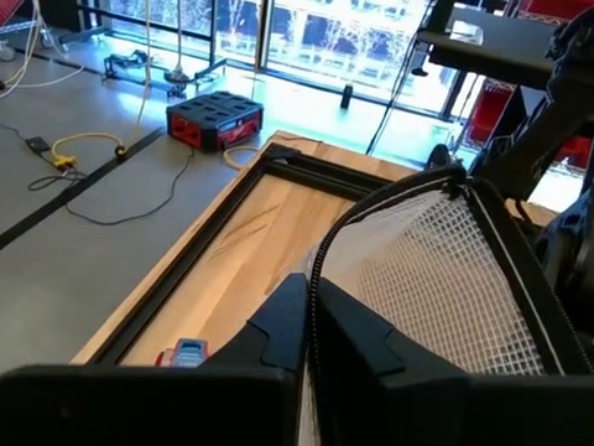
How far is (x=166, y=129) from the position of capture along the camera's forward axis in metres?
2.329

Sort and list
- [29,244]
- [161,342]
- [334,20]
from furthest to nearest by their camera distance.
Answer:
[334,20], [29,244], [161,342]

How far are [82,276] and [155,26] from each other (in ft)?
8.039

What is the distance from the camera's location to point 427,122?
10.230 ft

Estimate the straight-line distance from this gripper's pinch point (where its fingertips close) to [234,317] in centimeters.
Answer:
36.3

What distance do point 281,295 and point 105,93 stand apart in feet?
9.581

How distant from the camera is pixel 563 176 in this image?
7.392 ft

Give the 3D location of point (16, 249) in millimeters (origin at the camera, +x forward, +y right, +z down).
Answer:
(1423, -1051, 100)

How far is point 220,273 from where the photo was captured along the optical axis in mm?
503

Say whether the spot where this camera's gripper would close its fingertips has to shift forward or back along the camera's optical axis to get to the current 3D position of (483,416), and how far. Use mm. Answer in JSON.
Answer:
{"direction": "back", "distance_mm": 73}

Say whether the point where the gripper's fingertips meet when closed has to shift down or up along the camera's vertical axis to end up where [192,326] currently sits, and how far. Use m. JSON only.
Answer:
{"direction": "down", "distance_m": 0.094}

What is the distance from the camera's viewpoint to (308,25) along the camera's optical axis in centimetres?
304.5

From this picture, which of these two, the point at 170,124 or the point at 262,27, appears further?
the point at 262,27

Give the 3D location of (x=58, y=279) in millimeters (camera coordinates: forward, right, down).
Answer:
(1357, -845, 200)

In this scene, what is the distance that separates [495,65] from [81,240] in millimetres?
1489

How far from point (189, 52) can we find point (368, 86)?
4.762 ft

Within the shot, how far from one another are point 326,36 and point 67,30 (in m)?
2.053

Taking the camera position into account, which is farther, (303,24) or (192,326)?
(303,24)

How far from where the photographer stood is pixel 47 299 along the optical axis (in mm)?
1286

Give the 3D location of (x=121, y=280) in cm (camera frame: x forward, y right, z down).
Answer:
(140.7, -63.5, 20.9)

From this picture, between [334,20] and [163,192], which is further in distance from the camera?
[334,20]

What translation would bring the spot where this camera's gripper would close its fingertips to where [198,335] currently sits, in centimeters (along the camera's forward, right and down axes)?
(31.7, -11.0, 10.1)

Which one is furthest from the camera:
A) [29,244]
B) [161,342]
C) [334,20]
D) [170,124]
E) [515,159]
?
[334,20]

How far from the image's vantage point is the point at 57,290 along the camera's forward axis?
1.320 m

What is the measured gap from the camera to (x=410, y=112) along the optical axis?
10.532 feet

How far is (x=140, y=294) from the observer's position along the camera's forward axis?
0.439 m

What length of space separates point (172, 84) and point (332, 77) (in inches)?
49.08
